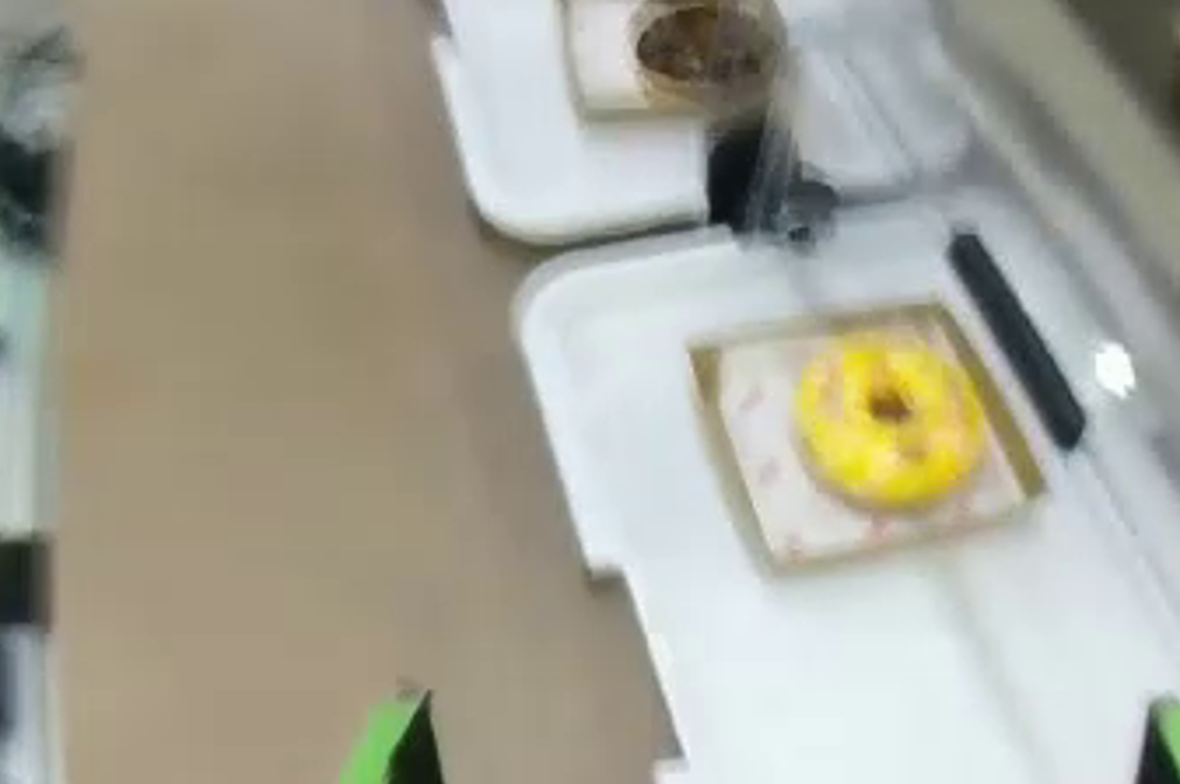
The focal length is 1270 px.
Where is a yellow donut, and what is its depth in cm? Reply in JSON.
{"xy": [891, 421], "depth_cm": 61.4}
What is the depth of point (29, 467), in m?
0.76
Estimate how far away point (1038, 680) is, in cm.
56.0
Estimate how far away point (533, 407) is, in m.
0.64
